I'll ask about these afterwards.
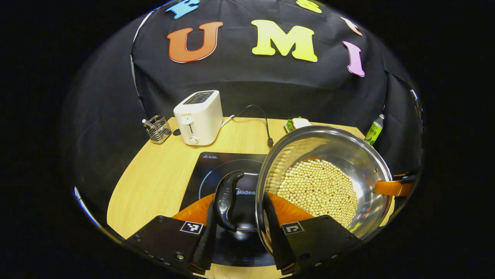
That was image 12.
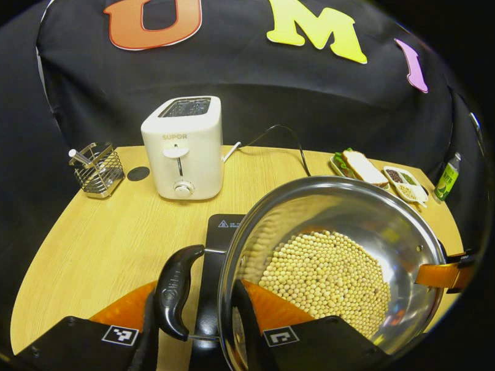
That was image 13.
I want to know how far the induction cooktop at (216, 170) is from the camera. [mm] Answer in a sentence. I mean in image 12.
In camera coordinates, the induction cooktop at (216, 170) has a depth of 303 millimetres.

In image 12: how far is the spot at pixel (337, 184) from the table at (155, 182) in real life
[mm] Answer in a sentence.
The distance of the table at (155, 182) from the spot at pixel (337, 184) is about 499 millimetres.

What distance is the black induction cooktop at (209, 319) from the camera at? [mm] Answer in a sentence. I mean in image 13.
The distance from the camera to the black induction cooktop at (209, 319) is 160 millimetres.

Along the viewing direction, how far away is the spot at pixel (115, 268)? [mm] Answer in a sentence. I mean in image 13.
In camera coordinates, the spot at pixel (115, 268) has a depth of 220 millimetres.

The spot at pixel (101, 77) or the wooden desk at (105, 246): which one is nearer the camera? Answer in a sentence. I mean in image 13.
For the spot at pixel (101, 77) versus the wooden desk at (105, 246), closer to the camera is the wooden desk at (105, 246).

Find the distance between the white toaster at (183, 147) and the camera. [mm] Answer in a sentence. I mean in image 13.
Relative to the camera, the white toaster at (183, 147) sits at a depth of 276 millimetres.

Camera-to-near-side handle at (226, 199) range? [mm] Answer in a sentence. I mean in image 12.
In camera coordinates, the near-side handle at (226, 199) has a depth of 112 millimetres.

